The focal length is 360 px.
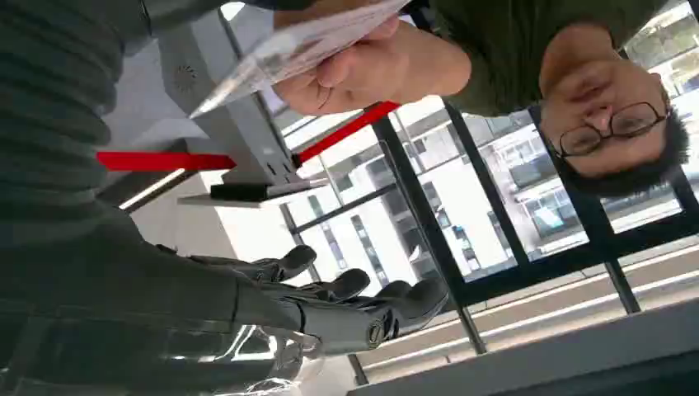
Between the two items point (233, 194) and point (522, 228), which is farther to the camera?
point (522, 228)

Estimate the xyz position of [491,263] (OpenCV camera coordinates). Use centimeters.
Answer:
(141.2, 62.7, 354.6)

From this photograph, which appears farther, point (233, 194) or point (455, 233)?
point (455, 233)

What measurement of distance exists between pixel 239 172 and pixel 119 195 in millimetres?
2811

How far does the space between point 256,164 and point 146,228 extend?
2.776m

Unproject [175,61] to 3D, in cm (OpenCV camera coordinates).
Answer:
(-59.7, -47.5, 120.8)

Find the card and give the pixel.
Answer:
(306,42)

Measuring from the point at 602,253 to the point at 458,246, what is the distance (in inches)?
48.57

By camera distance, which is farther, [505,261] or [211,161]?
[505,261]

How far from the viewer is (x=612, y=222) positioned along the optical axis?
121.32 inches

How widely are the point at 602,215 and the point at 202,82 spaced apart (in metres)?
3.367

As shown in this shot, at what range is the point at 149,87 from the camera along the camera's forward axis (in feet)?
6.875

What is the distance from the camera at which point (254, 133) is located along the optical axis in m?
1.252

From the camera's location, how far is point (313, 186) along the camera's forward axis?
1.366 meters

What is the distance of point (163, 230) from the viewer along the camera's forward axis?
331.4 cm

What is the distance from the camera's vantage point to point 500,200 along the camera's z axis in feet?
11.374

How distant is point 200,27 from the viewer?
123.0cm

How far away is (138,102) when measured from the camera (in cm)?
220.6
